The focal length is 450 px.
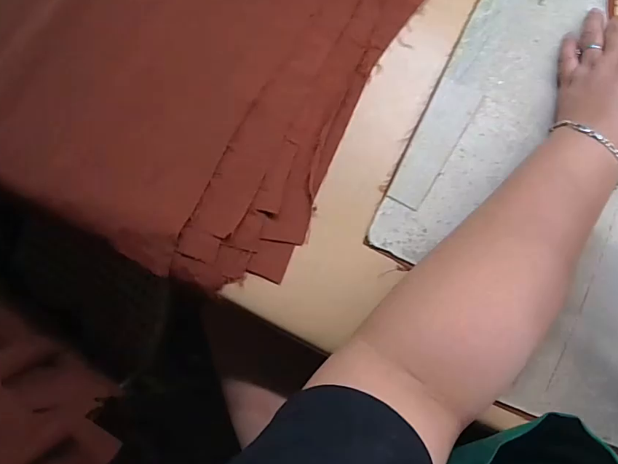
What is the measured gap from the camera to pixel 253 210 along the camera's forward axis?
0.291 meters

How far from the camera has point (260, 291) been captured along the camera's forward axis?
11.56 inches

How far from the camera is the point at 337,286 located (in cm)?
28.6

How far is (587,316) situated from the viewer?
255mm

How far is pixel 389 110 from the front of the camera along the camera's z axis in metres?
0.295

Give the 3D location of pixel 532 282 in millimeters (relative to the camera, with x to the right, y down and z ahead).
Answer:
(114, 24, 209)

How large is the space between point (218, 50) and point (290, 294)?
7.19 inches

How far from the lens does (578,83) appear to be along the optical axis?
249 millimetres

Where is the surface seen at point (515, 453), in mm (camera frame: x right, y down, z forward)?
(129, 141, 239)

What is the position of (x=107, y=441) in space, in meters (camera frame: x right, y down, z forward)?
(-0.254, 0.238, 0.459)

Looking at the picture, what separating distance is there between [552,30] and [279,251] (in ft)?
0.859

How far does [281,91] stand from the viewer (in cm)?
29.8

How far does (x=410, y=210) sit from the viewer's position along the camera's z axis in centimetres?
28.3

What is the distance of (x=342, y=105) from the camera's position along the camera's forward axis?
0.971 ft
